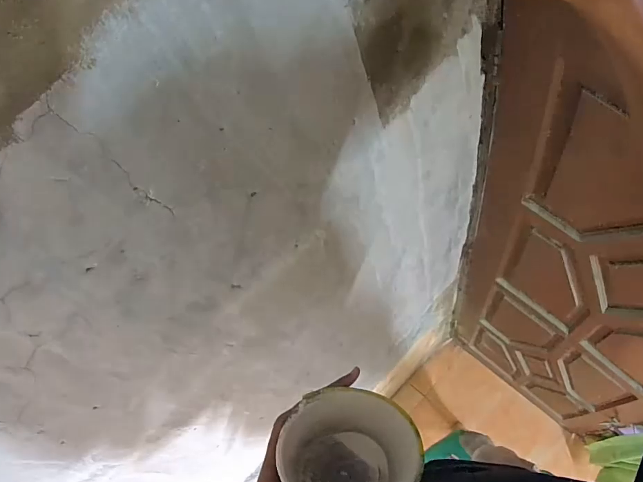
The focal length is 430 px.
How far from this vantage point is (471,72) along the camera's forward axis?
61.2 cm

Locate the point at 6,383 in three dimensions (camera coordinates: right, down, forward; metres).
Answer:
(-0.299, 0.136, 0.305)

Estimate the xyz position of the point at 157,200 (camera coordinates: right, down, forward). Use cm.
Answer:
(-14.1, -3.5, 34.6)

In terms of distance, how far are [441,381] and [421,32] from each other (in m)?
1.781

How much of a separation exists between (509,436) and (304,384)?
1.410m

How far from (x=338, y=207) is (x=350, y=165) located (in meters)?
0.064

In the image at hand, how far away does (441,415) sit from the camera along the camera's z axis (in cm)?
178.8

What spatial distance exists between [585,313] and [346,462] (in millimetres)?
730

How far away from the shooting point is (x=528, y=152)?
691mm

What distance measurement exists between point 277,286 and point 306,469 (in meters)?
0.290

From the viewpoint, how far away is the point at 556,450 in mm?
1634

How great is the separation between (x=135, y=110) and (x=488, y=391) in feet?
6.652

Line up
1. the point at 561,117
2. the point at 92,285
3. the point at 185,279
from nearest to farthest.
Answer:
the point at 92,285, the point at 185,279, the point at 561,117

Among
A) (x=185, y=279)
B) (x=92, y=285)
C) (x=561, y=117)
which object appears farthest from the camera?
(x=561, y=117)

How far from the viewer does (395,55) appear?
46.2cm

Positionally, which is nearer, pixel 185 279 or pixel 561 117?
pixel 185 279

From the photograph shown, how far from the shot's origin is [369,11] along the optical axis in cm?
38.6

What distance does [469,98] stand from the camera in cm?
65.8

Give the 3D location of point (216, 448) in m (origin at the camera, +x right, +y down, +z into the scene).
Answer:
(-0.211, 0.416, 0.760)

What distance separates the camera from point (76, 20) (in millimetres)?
208

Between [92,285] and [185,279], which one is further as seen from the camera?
[185,279]

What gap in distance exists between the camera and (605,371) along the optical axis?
3.436ft
